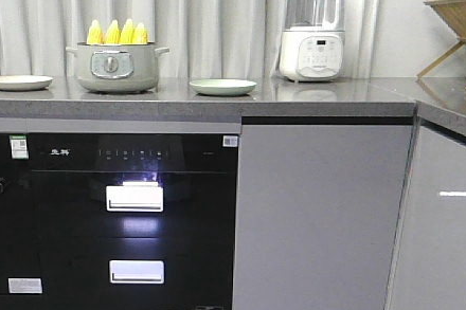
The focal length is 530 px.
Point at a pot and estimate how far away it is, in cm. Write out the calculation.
Position in the image: (107, 67)
Opposite edges: (75, 67), (156, 68)
Apparent size = √((156 − 75)² + (68 − 67)²) = 81 px
Physical size ≈ 23.6 cm
Distance = focal length × physical size ÷ apparent size = 530 × 23.6 ÷ 81 = 154.4 cm
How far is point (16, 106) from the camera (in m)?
1.426
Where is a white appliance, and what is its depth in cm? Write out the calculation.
Position in the image: (312, 39)
Opposite edges: (284, 31), (343, 31)
Apparent size = 343 − 284 = 59 px
Physical size ≈ 19.3 cm
Distance = focal length × physical size ÷ apparent size = 530 × 19.3 ÷ 59 = 173.4 cm
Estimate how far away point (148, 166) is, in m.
1.488
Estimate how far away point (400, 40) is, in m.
1.933
